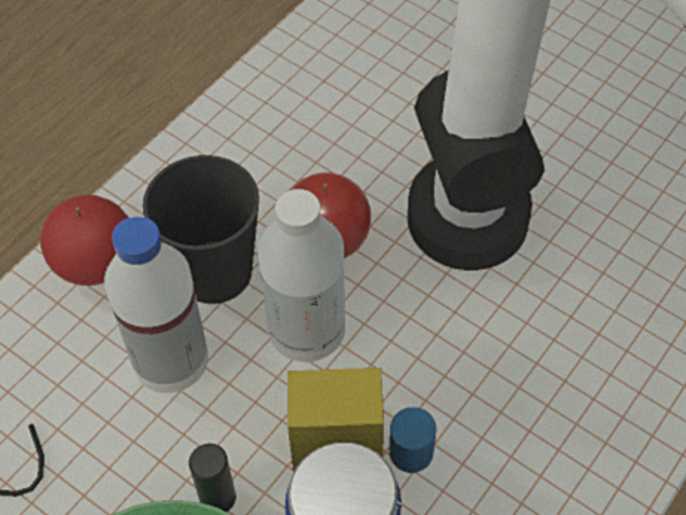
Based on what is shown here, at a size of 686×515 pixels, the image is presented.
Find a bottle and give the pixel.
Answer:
(155, 308)

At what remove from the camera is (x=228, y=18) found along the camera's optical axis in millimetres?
2066

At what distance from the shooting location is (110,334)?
950mm

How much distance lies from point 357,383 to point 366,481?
71 mm

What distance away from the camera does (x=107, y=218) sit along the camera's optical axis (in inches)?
36.78

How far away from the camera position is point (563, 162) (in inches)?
40.75

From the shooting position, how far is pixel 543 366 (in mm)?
928

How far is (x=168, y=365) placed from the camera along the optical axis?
88.5 cm

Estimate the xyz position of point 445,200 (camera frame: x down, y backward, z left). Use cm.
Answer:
(-4.6, -94.2, -8.2)

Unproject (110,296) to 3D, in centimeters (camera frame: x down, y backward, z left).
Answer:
(2.7, -82.6, 15.8)

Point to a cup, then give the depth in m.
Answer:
(207,216), 0.967 m

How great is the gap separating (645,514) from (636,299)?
7.16 inches

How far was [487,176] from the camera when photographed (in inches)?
34.49

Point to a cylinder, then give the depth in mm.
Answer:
[213,477], 811 mm

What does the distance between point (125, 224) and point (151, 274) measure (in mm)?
38

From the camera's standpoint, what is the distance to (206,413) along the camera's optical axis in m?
0.912

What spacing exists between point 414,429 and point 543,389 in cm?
12.4
